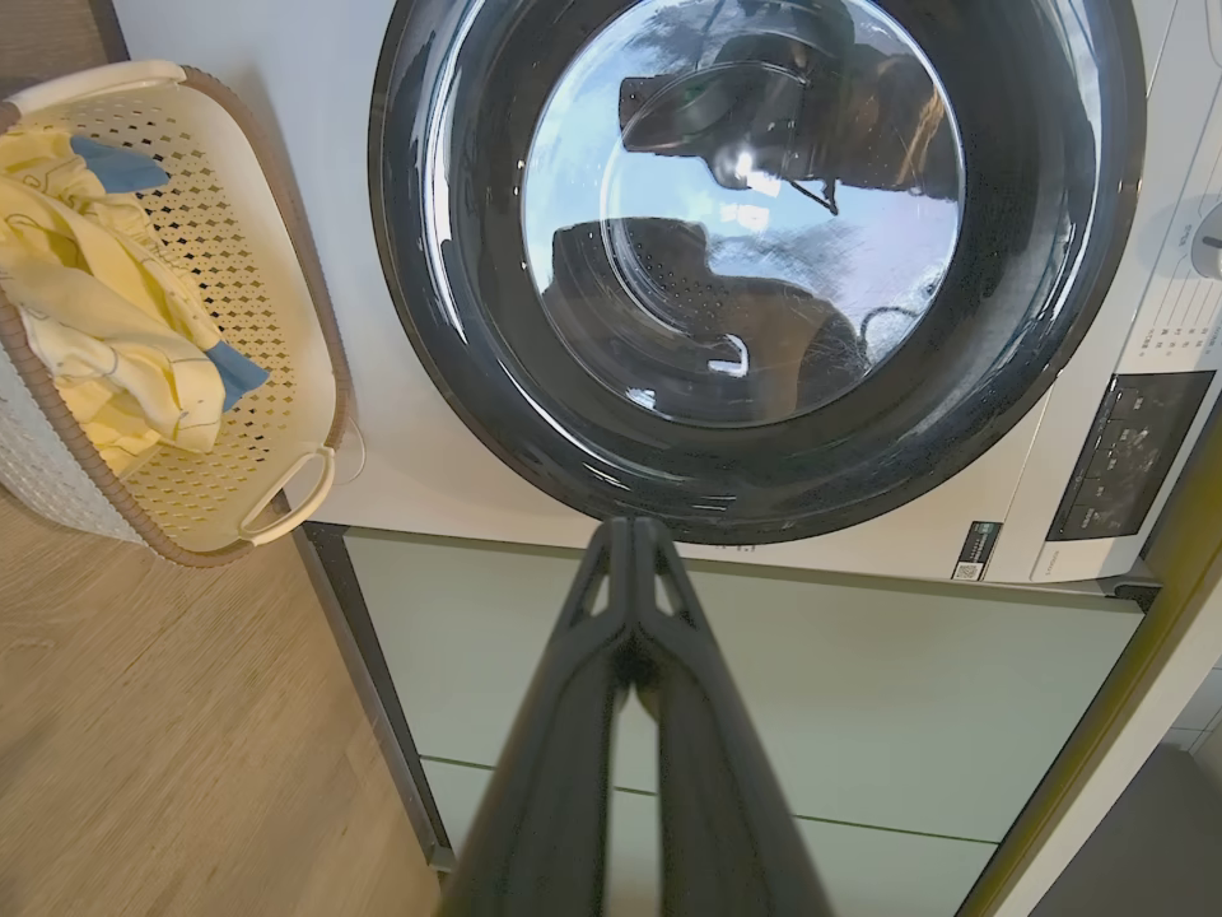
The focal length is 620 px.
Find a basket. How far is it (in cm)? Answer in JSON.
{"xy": [190, 501], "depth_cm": 45.9}
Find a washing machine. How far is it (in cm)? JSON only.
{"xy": [801, 269], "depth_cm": 44.4}
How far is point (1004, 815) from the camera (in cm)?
68.1
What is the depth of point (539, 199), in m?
0.450
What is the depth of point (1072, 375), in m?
0.429
